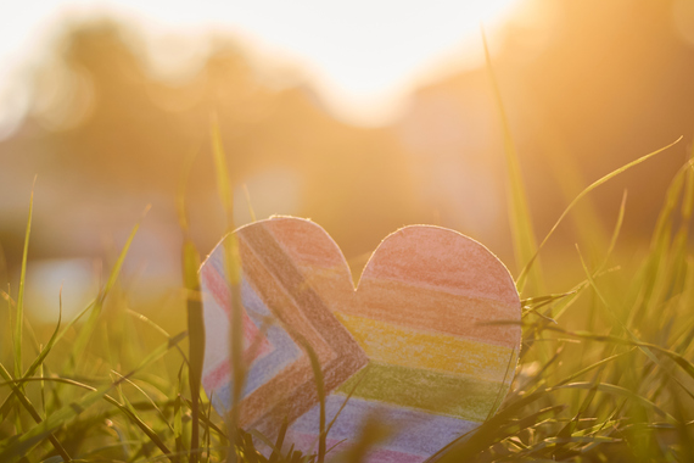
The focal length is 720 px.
sensor-to-paper heart at [363, 339] distance - 9 inches
